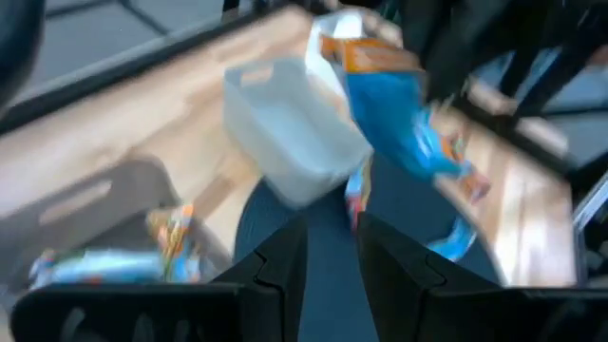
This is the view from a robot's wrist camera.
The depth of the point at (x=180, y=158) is 383 mm.
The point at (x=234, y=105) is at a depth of 383 mm.
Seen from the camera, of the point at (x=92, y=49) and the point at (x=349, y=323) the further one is the point at (x=92, y=49).
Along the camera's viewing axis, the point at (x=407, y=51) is 143 mm out.
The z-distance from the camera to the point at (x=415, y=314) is 63 mm.
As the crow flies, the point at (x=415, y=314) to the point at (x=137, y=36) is 2097 mm.
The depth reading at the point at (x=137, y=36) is 1729 mm.
